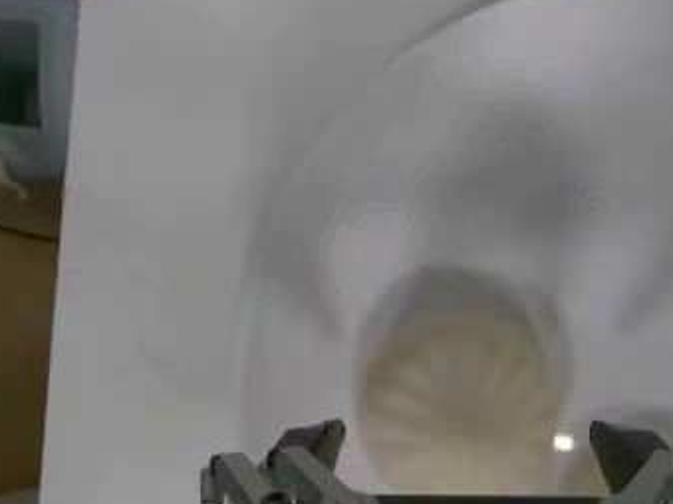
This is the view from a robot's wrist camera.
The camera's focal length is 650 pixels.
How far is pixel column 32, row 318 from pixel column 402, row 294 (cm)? ~96cm
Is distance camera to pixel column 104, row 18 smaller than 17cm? no
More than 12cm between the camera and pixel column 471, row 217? yes
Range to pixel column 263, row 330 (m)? ~0.27m
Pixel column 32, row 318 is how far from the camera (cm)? ~109cm
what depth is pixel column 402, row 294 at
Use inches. ~11in
